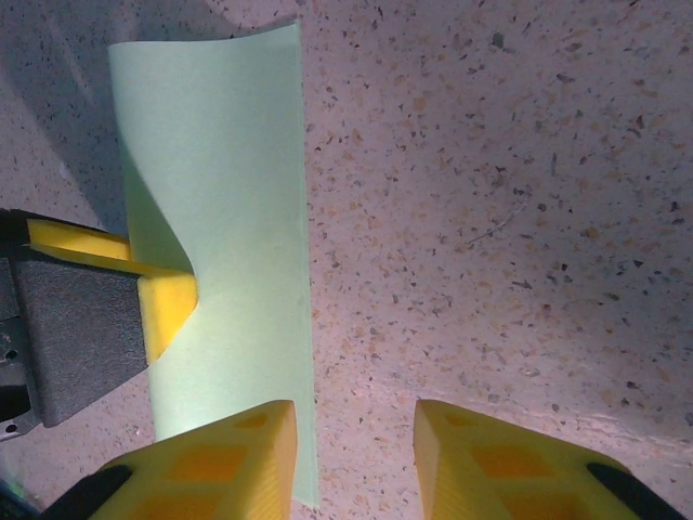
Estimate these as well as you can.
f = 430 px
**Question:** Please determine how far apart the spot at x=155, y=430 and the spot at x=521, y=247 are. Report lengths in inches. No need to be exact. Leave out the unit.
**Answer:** 9

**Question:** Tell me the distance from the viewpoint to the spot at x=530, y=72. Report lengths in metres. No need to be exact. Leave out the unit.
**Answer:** 0.11

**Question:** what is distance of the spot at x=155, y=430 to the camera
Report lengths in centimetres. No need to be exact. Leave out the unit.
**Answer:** 25

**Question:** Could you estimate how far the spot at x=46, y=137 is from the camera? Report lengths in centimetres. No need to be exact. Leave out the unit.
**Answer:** 26

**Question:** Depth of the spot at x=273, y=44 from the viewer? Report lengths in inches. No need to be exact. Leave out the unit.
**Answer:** 6

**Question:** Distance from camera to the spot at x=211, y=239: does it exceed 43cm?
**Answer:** no

